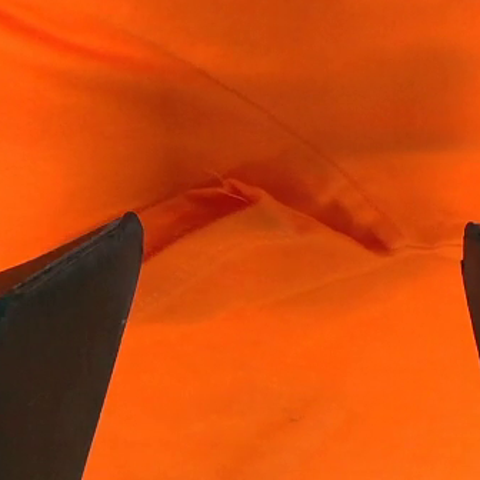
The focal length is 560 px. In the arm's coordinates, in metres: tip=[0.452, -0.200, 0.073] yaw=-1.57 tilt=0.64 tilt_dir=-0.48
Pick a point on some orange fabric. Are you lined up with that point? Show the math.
Orange fabric: at (119, 23)
Where the gripper would land if lowered vertically: (255, 168)
Offset right in the picture ~ -0.042 m
Offset up in the picture ~ 0.052 m
Picture right, in the arm's axes = (cos(yaw), sin(yaw)) = (cos(-1.57), sin(-1.57)) = (0.001, -1.000)
Picture up, in the arm's axes = (-sin(yaw), cos(yaw)) = (1.000, 0.001)
Move = offset right * picture right + offset up * picture up = -0.042 * (0.001, -1.000) + 0.052 * (1.000, 0.001) = (0.052, 0.042) m
New position = tip + move = (0.452, -0.200) + (0.052, 0.042) = (0.504, -0.158) m
Length of the move = sqrt(0.052**2 + 0.042**2) = 0.067 m
Lined up (within 0.02 m)? 0.067 >= 0.02, so no
